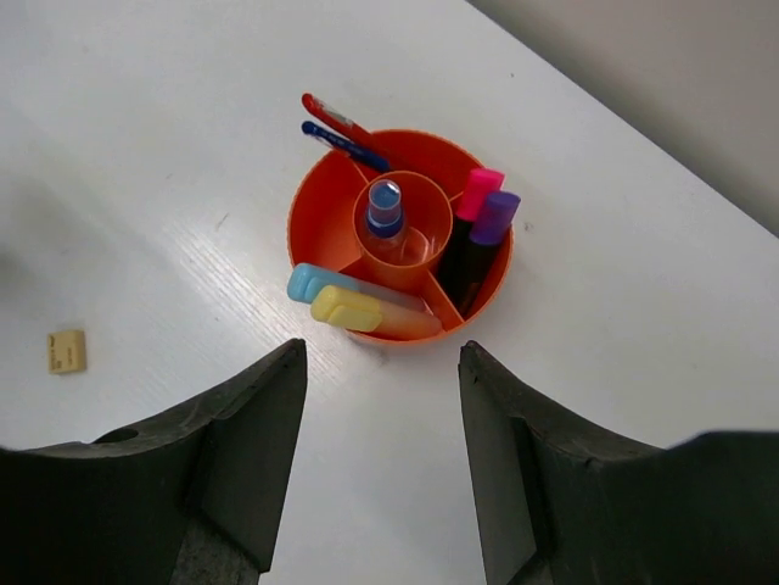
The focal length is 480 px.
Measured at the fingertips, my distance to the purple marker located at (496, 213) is 18.0 centimeters.
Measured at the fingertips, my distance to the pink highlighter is 19.0 centimeters.
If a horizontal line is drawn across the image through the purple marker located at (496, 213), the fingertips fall below it.
